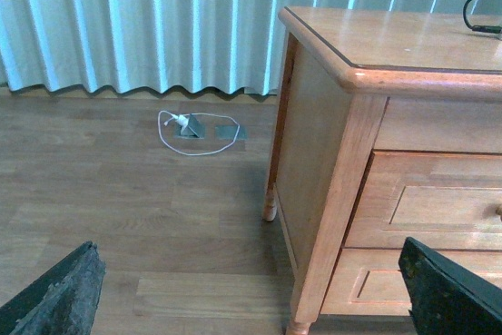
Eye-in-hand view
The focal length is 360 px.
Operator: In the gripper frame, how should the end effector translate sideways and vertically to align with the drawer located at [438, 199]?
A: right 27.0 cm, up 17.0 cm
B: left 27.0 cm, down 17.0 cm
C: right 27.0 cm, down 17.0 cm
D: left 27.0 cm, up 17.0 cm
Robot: C
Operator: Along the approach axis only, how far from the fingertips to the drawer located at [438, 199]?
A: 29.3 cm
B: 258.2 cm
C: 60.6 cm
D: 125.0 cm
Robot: A
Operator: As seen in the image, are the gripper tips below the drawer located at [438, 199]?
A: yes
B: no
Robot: A
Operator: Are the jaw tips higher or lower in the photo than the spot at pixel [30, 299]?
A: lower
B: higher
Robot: B
